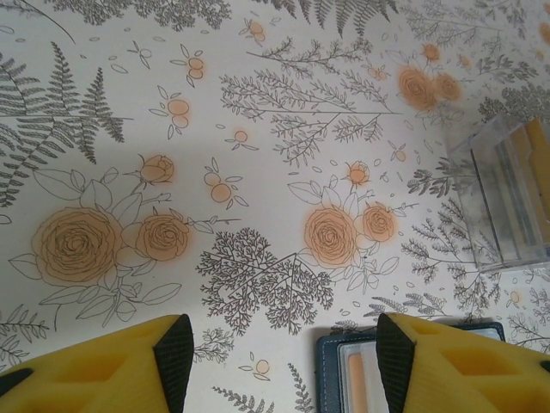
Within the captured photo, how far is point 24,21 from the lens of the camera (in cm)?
19.1

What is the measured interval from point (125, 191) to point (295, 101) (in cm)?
13.4

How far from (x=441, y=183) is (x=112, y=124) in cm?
24.9

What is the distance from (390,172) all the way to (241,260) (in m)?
0.139

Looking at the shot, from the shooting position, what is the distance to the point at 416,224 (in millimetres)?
255

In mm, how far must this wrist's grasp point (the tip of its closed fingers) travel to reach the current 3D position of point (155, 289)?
106

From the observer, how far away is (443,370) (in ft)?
0.198

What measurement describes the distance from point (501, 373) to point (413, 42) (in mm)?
332

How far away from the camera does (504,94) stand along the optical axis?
0.352m

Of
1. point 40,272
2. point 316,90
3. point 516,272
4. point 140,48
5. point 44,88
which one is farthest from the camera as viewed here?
point 516,272

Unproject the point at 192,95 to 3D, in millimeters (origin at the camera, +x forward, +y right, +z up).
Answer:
(217, -55, 73)

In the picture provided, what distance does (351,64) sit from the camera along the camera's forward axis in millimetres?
280

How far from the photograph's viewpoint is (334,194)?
235 millimetres

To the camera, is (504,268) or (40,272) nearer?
(40,272)

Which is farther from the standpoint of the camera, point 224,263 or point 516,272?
point 516,272

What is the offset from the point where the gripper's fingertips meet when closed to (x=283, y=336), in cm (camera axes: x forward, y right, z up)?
(10.0, 0.1, -4.1)

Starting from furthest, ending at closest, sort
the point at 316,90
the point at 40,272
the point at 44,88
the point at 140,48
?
1. the point at 316,90
2. the point at 140,48
3. the point at 44,88
4. the point at 40,272

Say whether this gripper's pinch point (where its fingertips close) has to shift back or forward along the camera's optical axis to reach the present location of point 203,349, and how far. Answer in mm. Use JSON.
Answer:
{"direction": "forward", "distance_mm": 82}

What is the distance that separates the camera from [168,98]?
0.210 m

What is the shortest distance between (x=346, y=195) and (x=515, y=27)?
14.11 inches

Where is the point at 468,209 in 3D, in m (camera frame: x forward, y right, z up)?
(0.280, 0.161, -0.002)

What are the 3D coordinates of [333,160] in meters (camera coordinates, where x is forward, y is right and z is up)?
(0.243, 0.040, 0.034)

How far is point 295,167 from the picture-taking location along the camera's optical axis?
9.04 inches

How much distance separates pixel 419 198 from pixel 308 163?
0.098 meters

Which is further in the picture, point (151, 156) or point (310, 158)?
point (310, 158)

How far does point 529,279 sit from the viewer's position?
28.4 centimetres

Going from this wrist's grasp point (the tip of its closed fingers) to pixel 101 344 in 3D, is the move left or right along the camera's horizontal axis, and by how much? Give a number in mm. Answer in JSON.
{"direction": "left", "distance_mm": 40}
